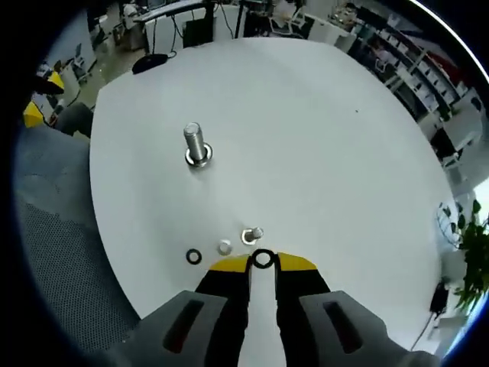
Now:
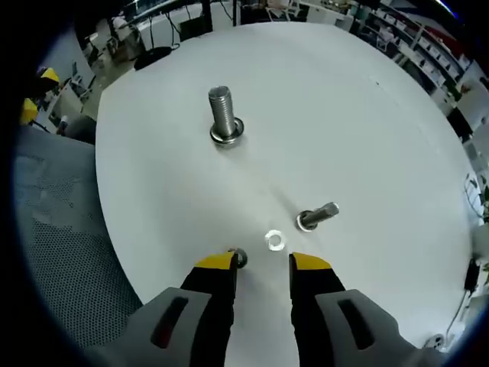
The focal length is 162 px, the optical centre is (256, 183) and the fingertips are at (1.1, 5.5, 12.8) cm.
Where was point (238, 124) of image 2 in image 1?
[208, 150]
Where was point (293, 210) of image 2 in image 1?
[241, 226]
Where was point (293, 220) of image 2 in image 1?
[239, 234]
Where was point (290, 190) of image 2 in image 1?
[241, 210]
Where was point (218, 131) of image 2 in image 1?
[192, 155]
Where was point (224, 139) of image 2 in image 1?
[195, 162]
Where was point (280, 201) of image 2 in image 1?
[233, 218]
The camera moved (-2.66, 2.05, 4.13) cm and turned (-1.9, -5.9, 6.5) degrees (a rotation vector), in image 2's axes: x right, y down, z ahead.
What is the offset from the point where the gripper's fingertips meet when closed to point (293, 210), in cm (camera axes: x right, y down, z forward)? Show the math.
Same point in image 1: (241, 226)
Lens distortion: small
Corrected for the turn = (241, 226) rotated by (1.9, 5.9, -6.5) degrees = (262, 221)
Shift in x = 262 - 293 = -31 px
Pixels from centre = 262 - 256 = 6 px
Depth = (focal length * move right - pixels from centre * move ahead) / shift = (162 * (-2.66) - 6 * 4.13) / (-31) = (-430.92 - 24.78) / (-31) = -455.7 / (-31) = 14.7 cm
Right of the camera ≈ 3.5 cm
Down from the camera ≈ 2.5 cm
From the fingertips = (right, down, depth) - fingertips = (3.5, 2.5, 14.7) - (1.1, 5.5, 12.8) = (2.4, -3.0, 1.9) cm
Between the fingers? no
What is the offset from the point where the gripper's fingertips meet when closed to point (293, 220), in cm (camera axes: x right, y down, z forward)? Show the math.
Same point in image 1: (239, 234)
Lens distortion: small
Corrected for the turn = (239, 234) rotated by (1.9, 5.9, -6.5) degrees = (261, 229)
Shift in x = 261 - 293 = -32 px
Pixels from centre = 261 - 256 = 5 px
Depth = (focal length * move right - pixels from centre * move ahead) / shift = (162 * (-2.66) - 5 * 4.13) / (-32) = (-430.92 - 20.65) / (-32) = -451.57 / (-32) = 14.1 cm
Right of the camera = (x - centre x) * depth / focal length = (293 - 256) * 14.1 / 162 = 3.2 cm
Down from the camera = (y - centre y) * depth / focal length = (220 - 183) * 14.1 / 162 = 3.2 cm
From the fingertips = (right, down, depth) - fingertips = (3.2, 3.2, 14.1) - (1.1, 5.5, 12.8) = (2.1, -2.3, 1.3) cm
Between the fingers? no
